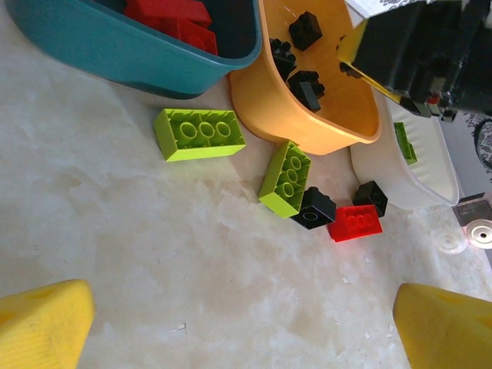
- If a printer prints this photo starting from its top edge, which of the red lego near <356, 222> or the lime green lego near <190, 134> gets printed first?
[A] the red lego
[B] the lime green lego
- B
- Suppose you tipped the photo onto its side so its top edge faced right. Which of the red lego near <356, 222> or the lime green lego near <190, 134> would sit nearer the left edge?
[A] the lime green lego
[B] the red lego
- B
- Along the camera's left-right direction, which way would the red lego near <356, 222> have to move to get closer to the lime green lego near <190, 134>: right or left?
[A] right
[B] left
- B
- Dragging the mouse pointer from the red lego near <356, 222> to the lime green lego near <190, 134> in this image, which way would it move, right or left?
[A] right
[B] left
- B
